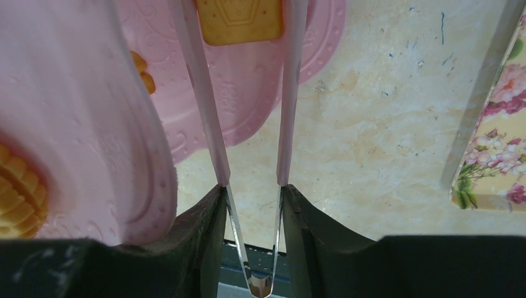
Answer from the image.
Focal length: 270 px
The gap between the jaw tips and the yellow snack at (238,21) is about 84 millimetres.
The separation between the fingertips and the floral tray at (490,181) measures 265 millimetres.
